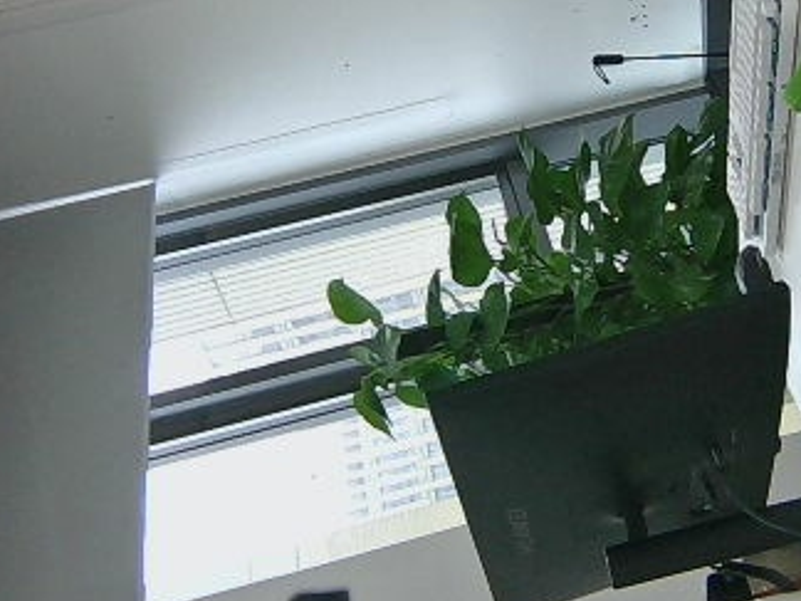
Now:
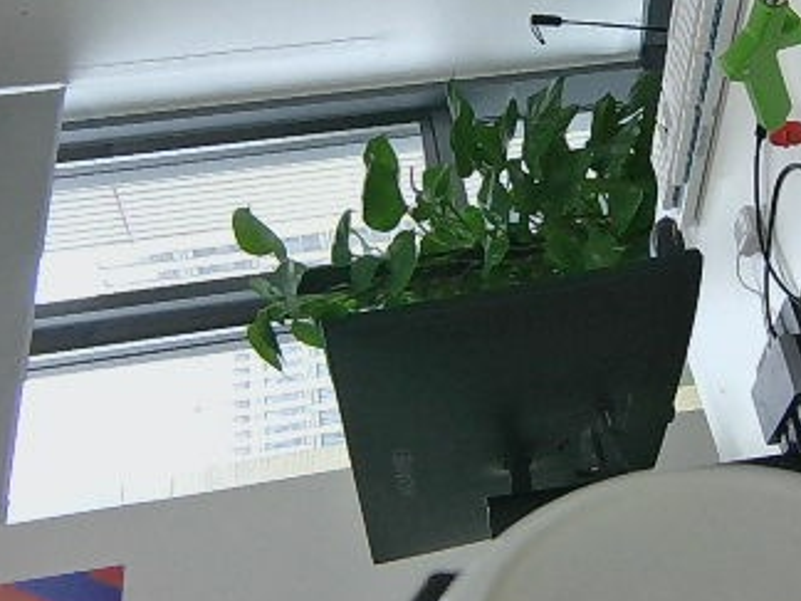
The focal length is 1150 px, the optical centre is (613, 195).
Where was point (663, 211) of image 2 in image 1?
[746, 240]
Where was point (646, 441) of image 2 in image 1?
[756, 475]
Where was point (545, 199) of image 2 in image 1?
[627, 236]
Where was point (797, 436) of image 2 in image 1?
out of view
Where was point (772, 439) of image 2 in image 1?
out of view
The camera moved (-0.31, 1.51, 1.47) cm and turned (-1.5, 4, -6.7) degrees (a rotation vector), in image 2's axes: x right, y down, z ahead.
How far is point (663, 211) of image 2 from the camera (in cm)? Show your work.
Match in image 1: (746, 240)
Lens distortion: small
Without the rotation = (746, 240) rotated by (1.5, -4, 6.7) degrees = (661, 220)
Parallax in y = 220 - 211 = 9 px, too small to triangulate
Depth ≈ 156.3 cm
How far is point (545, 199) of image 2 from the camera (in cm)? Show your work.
Match in image 1: (627, 236)
Lens distortion: small
Without the rotation = (627, 236) rotated by (1.5, -4, 6.7) degrees = (544, 203)
Parallax in y = 203 - 199 = 4 px, too small to triangulate
Depth ≈ 300.3 cm
